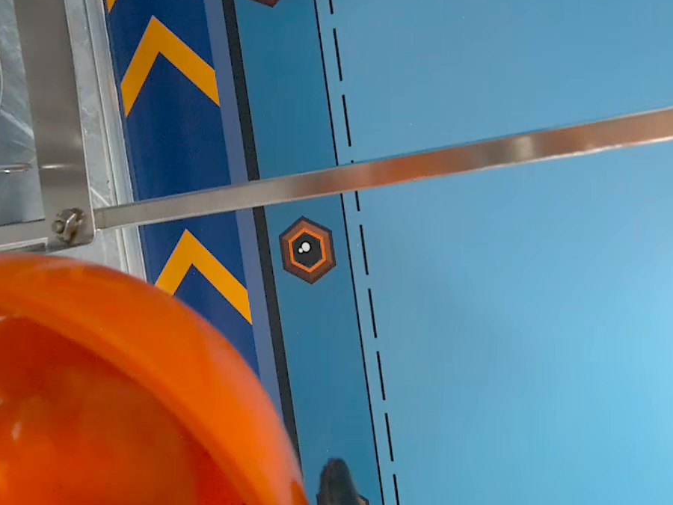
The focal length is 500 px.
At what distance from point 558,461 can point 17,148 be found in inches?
15.22

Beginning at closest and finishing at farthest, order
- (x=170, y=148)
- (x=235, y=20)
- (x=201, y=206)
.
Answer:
(x=201, y=206) < (x=235, y=20) < (x=170, y=148)

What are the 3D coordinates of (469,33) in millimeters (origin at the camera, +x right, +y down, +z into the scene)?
(86, -135, 324)

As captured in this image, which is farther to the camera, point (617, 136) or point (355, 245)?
point (355, 245)

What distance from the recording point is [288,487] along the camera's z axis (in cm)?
7.8

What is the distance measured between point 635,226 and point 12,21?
385 millimetres

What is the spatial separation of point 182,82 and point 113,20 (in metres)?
0.084

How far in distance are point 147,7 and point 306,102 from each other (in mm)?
158

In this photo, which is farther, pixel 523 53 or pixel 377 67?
pixel 377 67

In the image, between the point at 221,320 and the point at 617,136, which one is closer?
the point at 617,136

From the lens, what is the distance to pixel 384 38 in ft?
1.114

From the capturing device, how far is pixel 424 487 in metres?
0.397

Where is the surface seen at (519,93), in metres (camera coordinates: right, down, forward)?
(0.116, -0.096, 0.323)

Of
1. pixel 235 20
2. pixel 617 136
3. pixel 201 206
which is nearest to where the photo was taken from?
pixel 617 136

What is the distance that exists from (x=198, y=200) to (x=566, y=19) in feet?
0.817

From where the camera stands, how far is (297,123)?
1.215ft

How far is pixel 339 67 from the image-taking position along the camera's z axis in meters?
0.353

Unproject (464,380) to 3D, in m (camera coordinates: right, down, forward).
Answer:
(0.089, 0.082, 0.372)

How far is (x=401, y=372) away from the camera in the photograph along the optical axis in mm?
385

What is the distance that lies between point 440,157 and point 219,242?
26.9 cm

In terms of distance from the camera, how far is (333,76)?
35.5cm

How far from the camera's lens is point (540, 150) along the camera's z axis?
16.8 centimetres

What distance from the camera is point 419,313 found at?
1.220 ft
